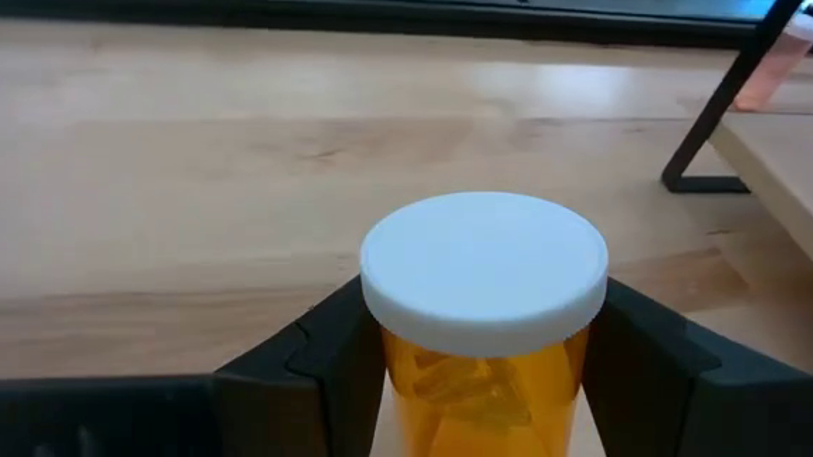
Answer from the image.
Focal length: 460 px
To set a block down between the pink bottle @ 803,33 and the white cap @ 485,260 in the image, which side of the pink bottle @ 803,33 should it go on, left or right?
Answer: left
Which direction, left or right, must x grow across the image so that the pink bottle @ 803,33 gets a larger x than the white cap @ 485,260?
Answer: right
